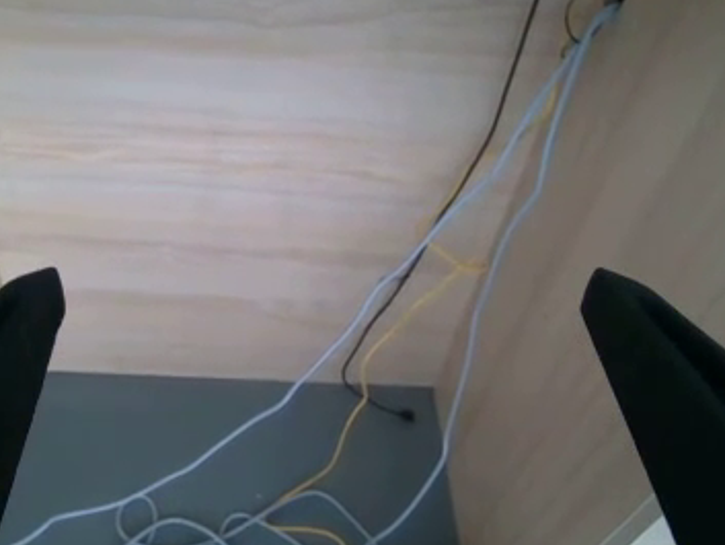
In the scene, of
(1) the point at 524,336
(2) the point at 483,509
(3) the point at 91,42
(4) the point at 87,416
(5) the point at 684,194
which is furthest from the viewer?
(4) the point at 87,416

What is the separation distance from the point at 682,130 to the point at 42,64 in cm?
67.2

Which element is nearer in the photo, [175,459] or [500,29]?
[500,29]

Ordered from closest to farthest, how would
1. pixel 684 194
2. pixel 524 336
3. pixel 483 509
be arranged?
pixel 684 194 < pixel 524 336 < pixel 483 509

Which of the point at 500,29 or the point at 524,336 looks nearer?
the point at 500,29

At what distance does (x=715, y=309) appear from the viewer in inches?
23.31

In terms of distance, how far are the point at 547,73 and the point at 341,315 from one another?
1.545ft

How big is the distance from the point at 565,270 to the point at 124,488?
28.51 inches

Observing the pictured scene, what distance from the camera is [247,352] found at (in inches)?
45.79

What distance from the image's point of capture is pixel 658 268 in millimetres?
669

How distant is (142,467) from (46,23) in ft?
2.190

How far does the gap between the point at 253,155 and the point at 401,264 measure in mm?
286

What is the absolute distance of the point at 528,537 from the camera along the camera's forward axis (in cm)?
86.9

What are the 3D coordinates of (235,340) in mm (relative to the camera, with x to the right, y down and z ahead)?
(-211, 116, 1139)

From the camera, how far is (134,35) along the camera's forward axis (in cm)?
77.5

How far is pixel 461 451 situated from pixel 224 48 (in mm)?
697

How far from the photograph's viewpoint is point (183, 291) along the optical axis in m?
1.052

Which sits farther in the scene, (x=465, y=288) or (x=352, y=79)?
(x=465, y=288)

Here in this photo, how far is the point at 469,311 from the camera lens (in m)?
1.113

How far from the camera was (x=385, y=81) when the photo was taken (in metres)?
0.846

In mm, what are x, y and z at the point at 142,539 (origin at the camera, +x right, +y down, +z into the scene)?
(-329, 405, 996)

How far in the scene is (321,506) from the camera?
3.526 ft

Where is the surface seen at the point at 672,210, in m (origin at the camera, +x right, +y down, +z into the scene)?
(0.272, -0.052, 0.656)
